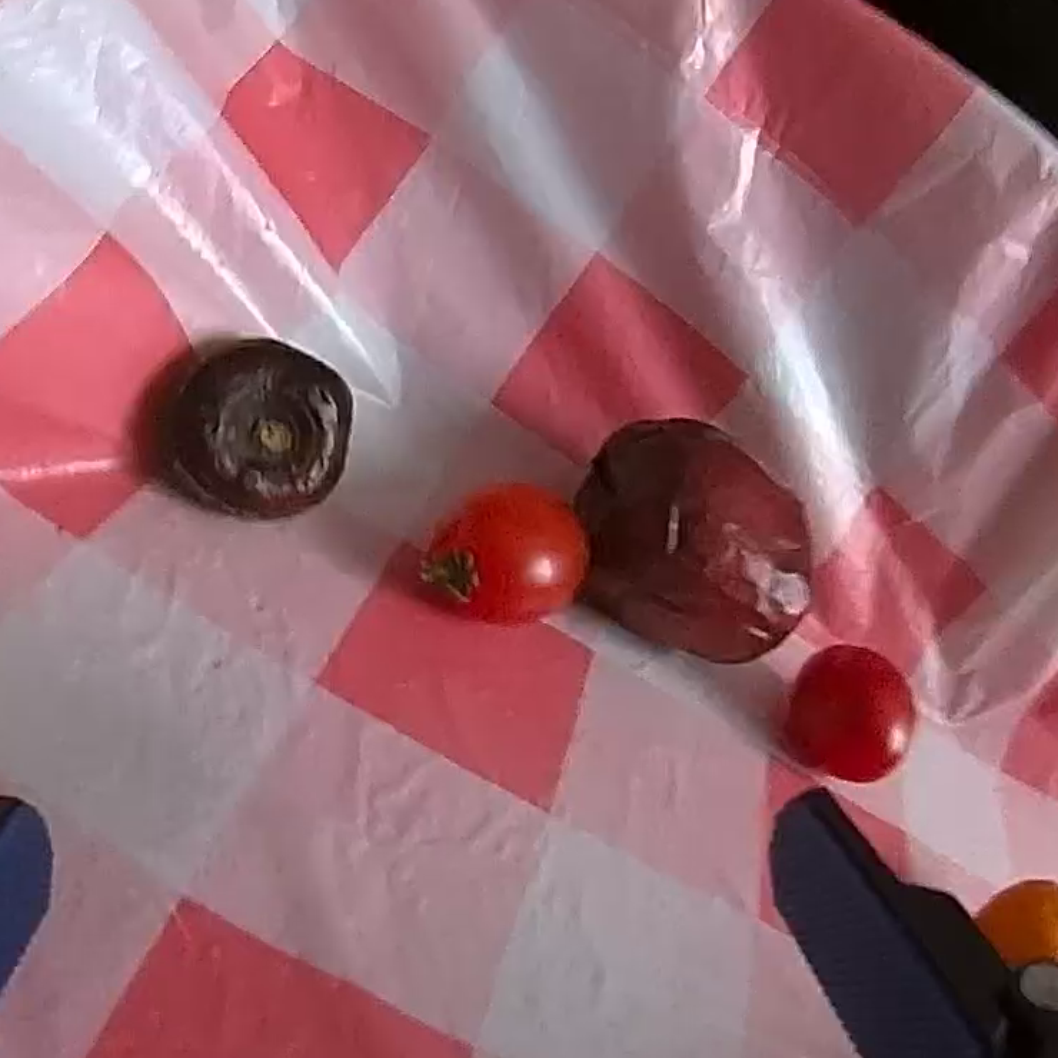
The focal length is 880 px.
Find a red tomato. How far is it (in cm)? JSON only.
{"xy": [508, 555], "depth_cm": 19.5}
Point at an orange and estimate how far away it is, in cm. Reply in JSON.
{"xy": [1032, 917], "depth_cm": 17.6}
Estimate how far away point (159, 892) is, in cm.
13.2
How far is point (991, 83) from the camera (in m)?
0.35
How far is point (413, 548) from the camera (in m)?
0.22
